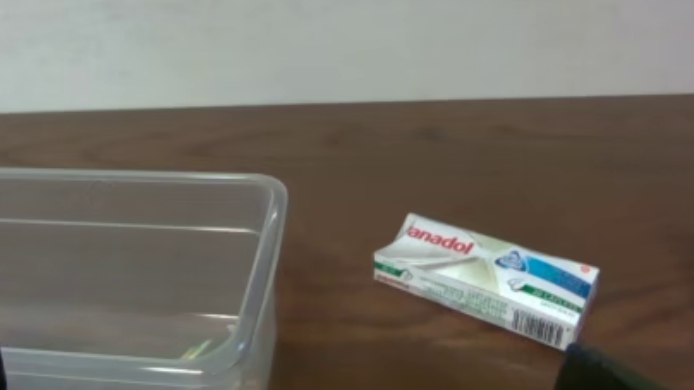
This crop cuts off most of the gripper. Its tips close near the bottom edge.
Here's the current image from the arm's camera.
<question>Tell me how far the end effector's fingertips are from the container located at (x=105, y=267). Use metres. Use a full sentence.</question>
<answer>The distance separating the container located at (x=105, y=267) from the fingertips is 0.265 m.</answer>
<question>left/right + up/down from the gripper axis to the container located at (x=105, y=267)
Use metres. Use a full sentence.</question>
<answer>The sideways and vertical offset from the gripper's axis to the container located at (x=105, y=267) is 0.106 m left and 0.116 m down.</answer>
